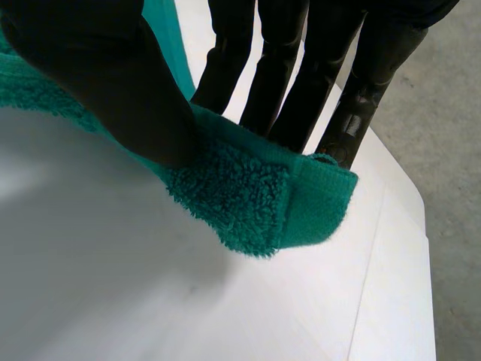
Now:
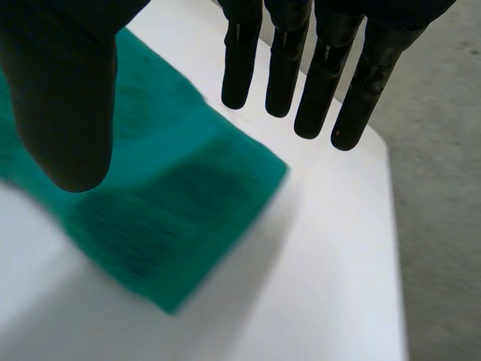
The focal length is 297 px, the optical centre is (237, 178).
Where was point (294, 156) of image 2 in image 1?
[375, 246]
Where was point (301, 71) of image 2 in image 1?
[371, 125]
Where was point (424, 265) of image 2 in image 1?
[445, 327]
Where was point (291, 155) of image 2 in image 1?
[373, 245]
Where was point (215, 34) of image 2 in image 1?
hidden
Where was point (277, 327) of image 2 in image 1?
out of view
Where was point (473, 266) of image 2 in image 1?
out of view
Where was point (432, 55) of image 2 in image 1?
out of view
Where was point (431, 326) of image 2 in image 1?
out of view
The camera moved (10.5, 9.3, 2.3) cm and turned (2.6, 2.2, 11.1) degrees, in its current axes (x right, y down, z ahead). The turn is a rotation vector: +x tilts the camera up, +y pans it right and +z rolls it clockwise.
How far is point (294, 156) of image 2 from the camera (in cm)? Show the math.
Same point in image 1: (375, 246)
Lens distortion: small
With the camera's turn undone = (375, 246) rotated by (-2.6, -2.2, -11.1) degrees = (374, 232)
Parallax in x = 374 - 294 = 80 px
Pixels from centre = 374 - 237 = 137 px
Depth = (focal length · move right - pixels from centre · move ahead) / parallax = (297 · 10.5 - 137 · 2.3) / 80 = (3118.5 - 315.1) / 80 = 2803.4 / 80 = 35.0 cm
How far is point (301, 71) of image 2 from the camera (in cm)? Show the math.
Same point in image 1: (371, 125)
Lens distortion: small
With the camera's turn undone = (371, 125) rotated by (-2.6, -2.2, -11.1) degrees = (345, 116)
Parallax in y = 116 - 71 = 45 px
Pixels from centre = 116 - 178 = -62 px
Depth = (focal length · move down - pixels from centre · move ahead) / parallax = (297 · 9.3 - (-62) · 2.3) / 45 = (2762.1 - (-142.6)) / 45 = 2904.7 / 45 = 64.5 cm
